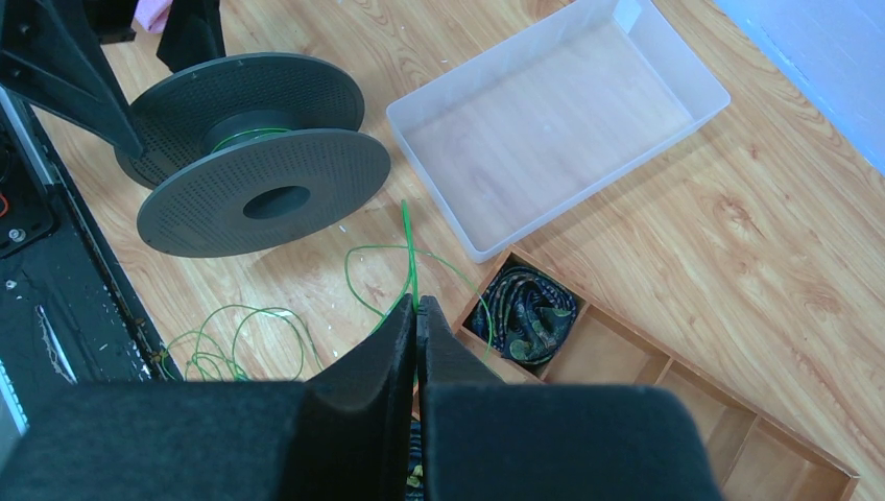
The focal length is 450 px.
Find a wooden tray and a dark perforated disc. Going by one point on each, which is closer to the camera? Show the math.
Wooden tray: at (769, 464), depth ≈ 40.9 cm
Dark perforated disc: at (271, 188), depth ≈ 32.3 cm
Compare the depths: 32.3 < 40.9
Closer to the camera: dark perforated disc
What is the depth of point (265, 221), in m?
0.358
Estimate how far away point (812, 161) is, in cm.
46.9
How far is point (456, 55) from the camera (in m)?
0.503
